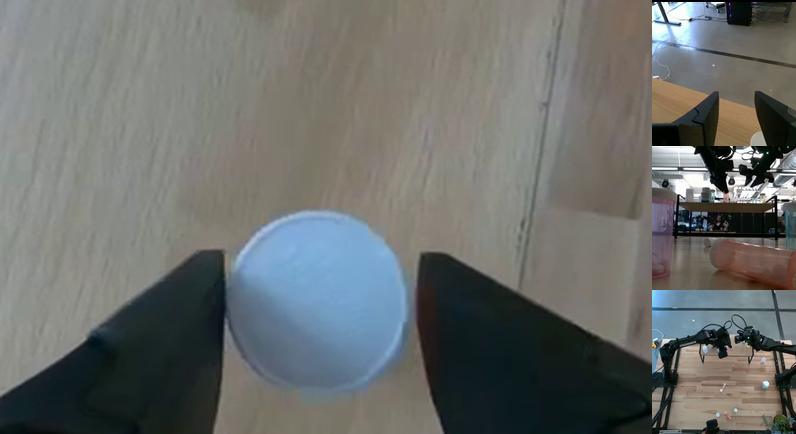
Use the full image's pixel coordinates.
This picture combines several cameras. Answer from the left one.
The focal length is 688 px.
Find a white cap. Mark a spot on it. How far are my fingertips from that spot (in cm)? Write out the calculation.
Where the fingertips would meet: pixel (334, 286), depth ≈ 11.0 cm
White cap: pixel (316, 299), depth ≈ 9.7 cm
Ahead = object depth − fingertip depth = 9.7 − 11.0 = -1.3 cm
Right of the fingertips ≈ -0.4 cm
Down from the fingertips ≈ 0.0 cm
Total distance = √(ahead² + right² + down²) = √((-1.3)² + (-0.4)² + 0.0²) = 1.4 cm
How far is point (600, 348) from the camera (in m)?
0.073
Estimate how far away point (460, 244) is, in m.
0.155
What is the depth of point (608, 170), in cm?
29.2
